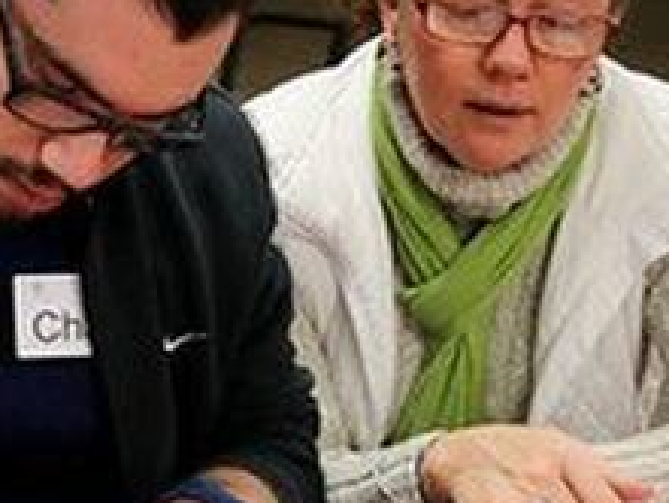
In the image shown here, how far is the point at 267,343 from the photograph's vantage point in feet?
5.00

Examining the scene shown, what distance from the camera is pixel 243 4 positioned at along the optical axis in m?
1.18

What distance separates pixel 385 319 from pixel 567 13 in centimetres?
34

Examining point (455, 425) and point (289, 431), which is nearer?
point (289, 431)

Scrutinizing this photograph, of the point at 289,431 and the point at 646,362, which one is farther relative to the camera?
the point at 646,362

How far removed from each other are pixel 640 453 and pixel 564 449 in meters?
0.11

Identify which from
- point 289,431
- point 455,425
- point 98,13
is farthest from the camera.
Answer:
point 455,425

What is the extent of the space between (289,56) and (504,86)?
7.93ft

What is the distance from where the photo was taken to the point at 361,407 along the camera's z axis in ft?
5.76

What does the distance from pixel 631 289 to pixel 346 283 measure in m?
0.29

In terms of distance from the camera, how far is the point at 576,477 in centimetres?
144

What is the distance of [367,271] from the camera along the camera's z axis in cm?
173

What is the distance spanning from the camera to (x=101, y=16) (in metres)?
1.13

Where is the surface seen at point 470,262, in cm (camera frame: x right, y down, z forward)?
(13, 1, 174)

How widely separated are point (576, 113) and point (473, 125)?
0.13m

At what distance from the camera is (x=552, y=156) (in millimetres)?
1757

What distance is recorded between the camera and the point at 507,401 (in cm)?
183

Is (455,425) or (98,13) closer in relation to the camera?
(98,13)

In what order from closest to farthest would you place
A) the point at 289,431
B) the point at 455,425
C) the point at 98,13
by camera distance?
the point at 98,13, the point at 289,431, the point at 455,425

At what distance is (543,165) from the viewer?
1750mm

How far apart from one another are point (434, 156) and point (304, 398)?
336 millimetres

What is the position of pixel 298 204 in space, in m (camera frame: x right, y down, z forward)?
(-0.04, -0.05, 1.71)

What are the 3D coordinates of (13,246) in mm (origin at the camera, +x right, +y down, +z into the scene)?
(-244, -4, 1321)
